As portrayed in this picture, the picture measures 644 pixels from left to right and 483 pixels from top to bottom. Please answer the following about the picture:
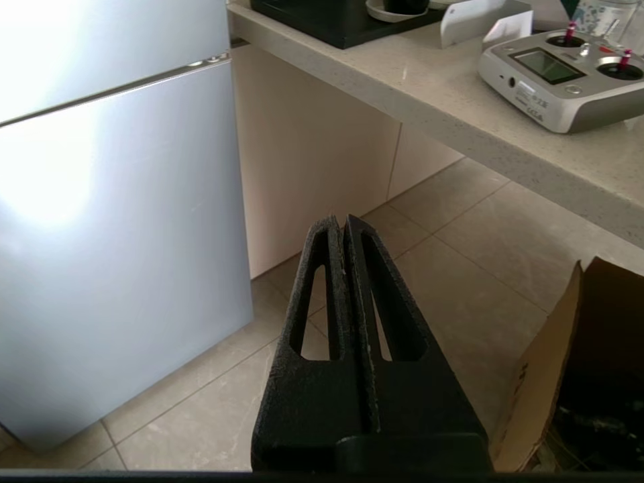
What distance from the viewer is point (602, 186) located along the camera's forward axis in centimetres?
44.0

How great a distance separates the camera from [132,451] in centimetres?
102.2

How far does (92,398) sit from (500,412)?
99.9cm

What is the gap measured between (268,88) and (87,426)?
907 millimetres

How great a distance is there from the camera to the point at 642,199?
427 millimetres

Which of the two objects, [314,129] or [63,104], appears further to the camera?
[314,129]

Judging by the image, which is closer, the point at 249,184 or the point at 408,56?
the point at 408,56

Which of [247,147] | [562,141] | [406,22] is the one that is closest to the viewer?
[562,141]

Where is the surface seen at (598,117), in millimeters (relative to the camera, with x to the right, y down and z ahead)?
(303, -136, 487)

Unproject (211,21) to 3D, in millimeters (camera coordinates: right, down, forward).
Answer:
(-177, -352, 687)

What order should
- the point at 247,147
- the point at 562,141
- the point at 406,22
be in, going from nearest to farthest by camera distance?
the point at 562,141 < the point at 406,22 < the point at 247,147

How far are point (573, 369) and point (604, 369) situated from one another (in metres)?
0.072

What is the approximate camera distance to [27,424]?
891 mm

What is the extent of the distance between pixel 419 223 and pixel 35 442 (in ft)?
4.317

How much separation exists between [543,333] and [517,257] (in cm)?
49.4

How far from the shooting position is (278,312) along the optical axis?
131.0cm

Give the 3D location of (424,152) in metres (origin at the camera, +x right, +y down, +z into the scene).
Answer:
(0.356, -0.312, 1.545)

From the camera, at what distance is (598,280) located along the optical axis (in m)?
1.009

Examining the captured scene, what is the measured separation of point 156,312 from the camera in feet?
3.163

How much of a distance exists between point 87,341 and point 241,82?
61.9 centimetres

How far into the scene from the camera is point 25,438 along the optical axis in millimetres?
911

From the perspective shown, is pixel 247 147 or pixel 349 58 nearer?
pixel 349 58

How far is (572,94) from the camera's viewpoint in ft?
1.560
